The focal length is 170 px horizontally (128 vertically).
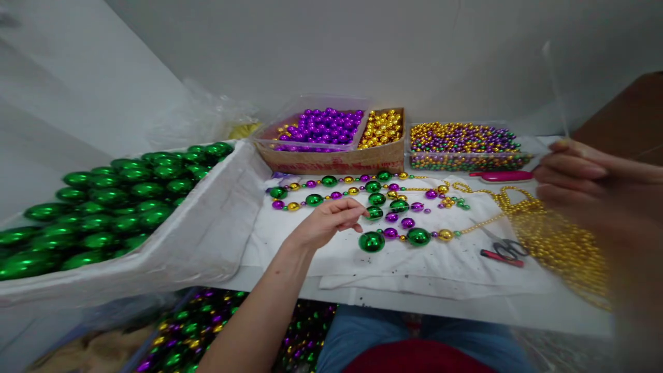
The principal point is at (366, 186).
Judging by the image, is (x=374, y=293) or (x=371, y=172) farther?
(x=371, y=172)

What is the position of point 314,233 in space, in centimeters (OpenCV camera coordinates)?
(-7.4, 8.9, 23.5)

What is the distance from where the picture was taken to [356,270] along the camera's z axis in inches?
15.11

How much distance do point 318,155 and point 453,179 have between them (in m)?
0.491

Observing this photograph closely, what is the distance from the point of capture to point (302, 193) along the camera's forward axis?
0.622m

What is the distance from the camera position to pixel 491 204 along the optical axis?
0.491 m

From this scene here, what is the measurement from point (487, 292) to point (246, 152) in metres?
0.826

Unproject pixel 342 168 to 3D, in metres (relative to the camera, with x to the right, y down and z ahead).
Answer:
(-0.087, -0.091, 0.615)

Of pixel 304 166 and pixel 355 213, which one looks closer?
pixel 355 213

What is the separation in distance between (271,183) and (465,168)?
2.413ft

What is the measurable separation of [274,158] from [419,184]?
21.49 inches

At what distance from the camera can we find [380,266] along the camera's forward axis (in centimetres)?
38.8

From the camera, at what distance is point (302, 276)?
0.245 metres

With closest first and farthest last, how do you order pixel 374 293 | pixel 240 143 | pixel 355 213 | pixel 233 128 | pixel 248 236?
1. pixel 355 213
2. pixel 374 293
3. pixel 248 236
4. pixel 240 143
5. pixel 233 128

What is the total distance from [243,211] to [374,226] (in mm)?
386

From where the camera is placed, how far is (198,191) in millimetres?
371

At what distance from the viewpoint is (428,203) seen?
0.525m

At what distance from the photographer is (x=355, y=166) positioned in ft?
1.955

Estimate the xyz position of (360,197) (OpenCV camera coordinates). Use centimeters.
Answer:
(-2.0, 4.7, 55.6)

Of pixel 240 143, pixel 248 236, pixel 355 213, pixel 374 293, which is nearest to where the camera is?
pixel 355 213

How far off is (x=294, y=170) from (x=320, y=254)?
1.442 feet

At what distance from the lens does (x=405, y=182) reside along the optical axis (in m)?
0.617

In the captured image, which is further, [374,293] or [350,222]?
[374,293]
